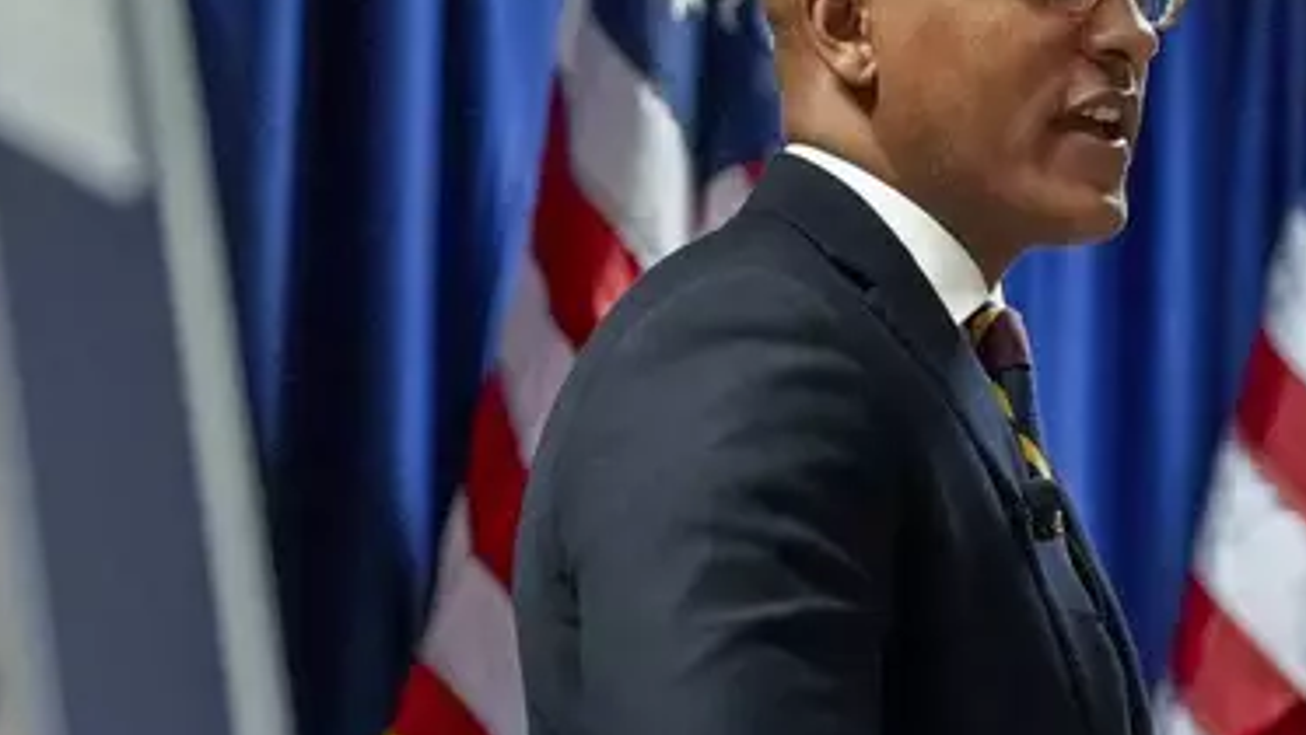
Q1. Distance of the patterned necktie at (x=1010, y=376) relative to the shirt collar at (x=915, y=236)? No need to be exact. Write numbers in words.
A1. Eleven centimetres.

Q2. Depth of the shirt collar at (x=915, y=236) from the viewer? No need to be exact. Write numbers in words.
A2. One hundred eighty-eight centimetres.

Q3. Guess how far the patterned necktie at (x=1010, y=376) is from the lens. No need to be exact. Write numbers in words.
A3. One hundred ninety-five centimetres.

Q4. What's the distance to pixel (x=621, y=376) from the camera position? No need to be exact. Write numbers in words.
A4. One hundred seventy-eight centimetres.

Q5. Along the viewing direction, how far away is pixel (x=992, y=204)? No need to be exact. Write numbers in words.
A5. One hundred eighty-nine centimetres.

